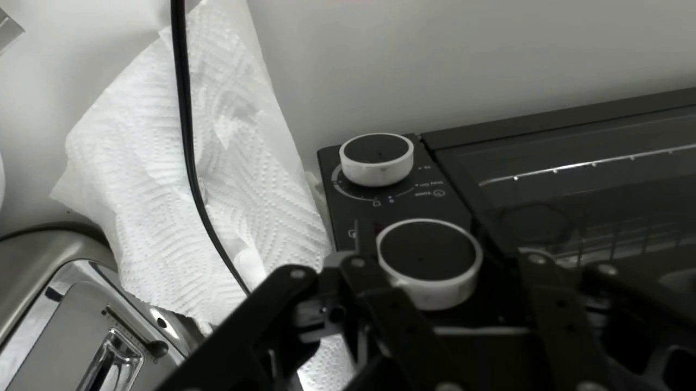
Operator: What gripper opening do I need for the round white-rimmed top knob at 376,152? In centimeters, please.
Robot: My estimate is 4.0 cm.
